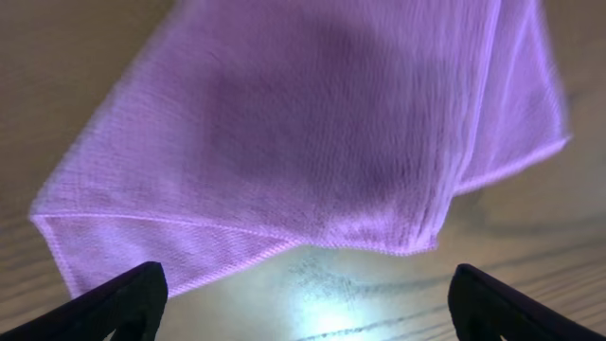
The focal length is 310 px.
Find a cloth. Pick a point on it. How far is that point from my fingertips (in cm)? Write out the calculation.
Where the fingertips would meet: pixel (302, 279), depth: about 9.5 cm
Cloth: pixel (301, 119), depth: about 16.5 cm
Ahead = object depth - fingertip depth = 16.5 - 9.5 = 7.0 cm
Right of the fingertips: about -0.1 cm
Down from the fingertips: about -6.1 cm
Total distance = sqrt(ahead^2 + right^2 + down^2) = sqrt(7.0^2 + (-0.1)^2 + (-6.1)^2) = 9.3 cm
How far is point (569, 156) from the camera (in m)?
0.17
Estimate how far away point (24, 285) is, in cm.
16.8
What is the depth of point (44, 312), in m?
0.17
